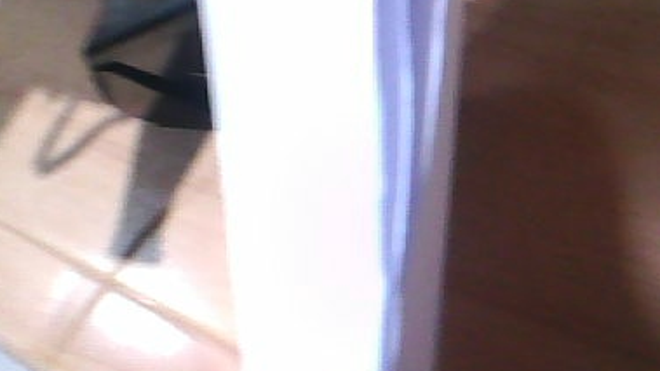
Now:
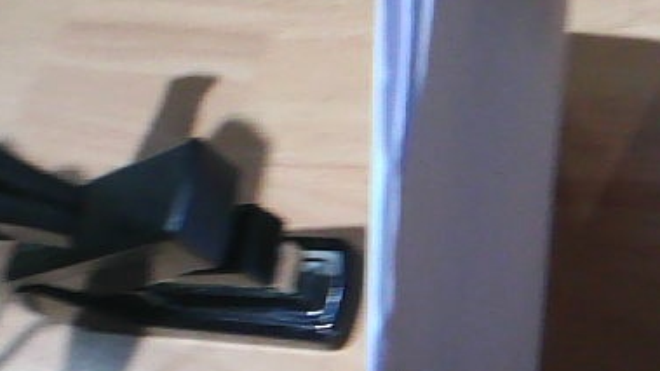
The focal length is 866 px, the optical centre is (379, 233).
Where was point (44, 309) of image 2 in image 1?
[118, 100]
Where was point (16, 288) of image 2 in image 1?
[94, 66]
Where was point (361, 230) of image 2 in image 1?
hidden
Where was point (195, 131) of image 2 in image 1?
out of view
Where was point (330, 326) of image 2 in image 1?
hidden
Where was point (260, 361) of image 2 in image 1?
hidden
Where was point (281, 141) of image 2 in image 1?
out of view
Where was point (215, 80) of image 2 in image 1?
out of view
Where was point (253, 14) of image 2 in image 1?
out of view
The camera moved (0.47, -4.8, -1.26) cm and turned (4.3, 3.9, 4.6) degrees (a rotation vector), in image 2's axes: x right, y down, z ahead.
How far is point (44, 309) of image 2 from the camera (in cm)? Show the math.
Same point in image 1: (118, 100)
Lens distortion: small
Corrected for the turn = (118, 100) rotated by (-4.3, -3.9, -4.6) degrees = (47, 188)
Parallax in y = 188 − 309 = -121 px
Pixels from centre = 188 − 233 = -45 px
Depth = (focal length × move down − pixels from centre × move ahead) / parallax = (866 × (-4.8) − (-45) × (-1.26)) / (-121) = (-4156.8 − 56.7) / (-121) = -4213.5 / (-121) = 34.8 cm
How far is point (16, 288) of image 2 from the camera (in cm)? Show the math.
Same point in image 1: (94, 66)
Lens distortion: small
Corrected for the turn = (94, 66) rotated by (-4.3, -3.9, -4.6) degrees = (20, 155)
Parallax in y = 155 − 288 = -133 px
Pixels from centre = 155 − 233 = -78 px
Depth = (focal length × move down − pixels from centre × move ahead) / parallax = (866 × (-4.8) − (-78) × (-1.26)) / (-133) = (-4156.8 − 98.28) / (-133) = -4255.08 / (-133) = 32.0 cm
